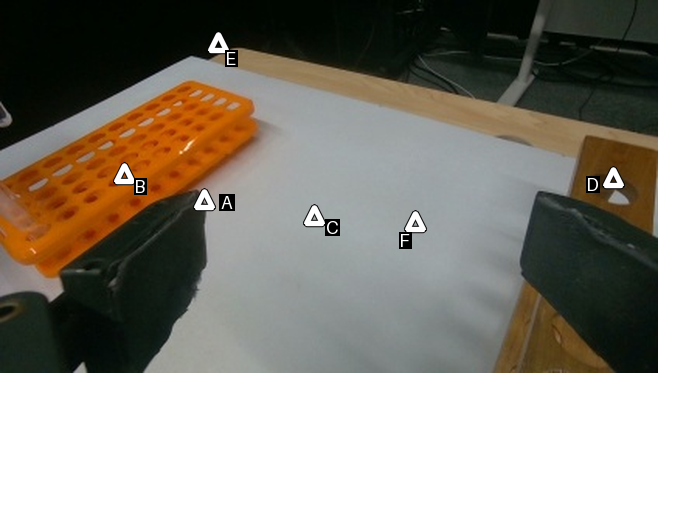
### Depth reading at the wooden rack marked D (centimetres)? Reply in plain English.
18.0cm, roughly.

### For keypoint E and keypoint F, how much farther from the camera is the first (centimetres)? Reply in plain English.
Keypoint E sits 112.4cm further back.

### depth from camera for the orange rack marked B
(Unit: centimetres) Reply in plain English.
That's 30.0cm.

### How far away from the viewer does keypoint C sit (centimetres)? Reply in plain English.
It's 30.2cm away.

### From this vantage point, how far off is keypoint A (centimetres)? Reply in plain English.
33.4cm, roughly.

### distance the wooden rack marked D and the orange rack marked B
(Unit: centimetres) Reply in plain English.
It comes to 35.6cm.

